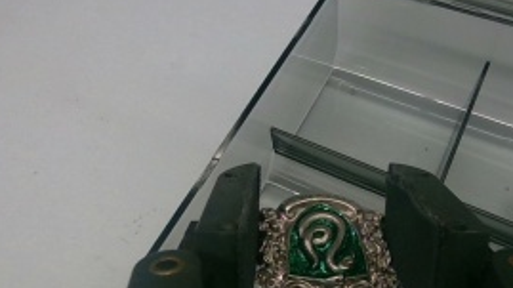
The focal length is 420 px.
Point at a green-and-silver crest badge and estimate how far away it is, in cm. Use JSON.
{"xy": [325, 273], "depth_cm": 9.0}
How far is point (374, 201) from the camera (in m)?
0.151
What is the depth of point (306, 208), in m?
0.097
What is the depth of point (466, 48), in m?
0.159
